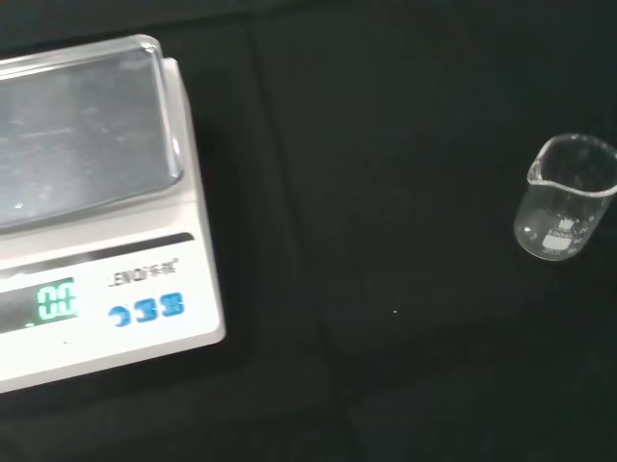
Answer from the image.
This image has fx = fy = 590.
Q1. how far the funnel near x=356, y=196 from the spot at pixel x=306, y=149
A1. Not found

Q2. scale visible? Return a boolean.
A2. True

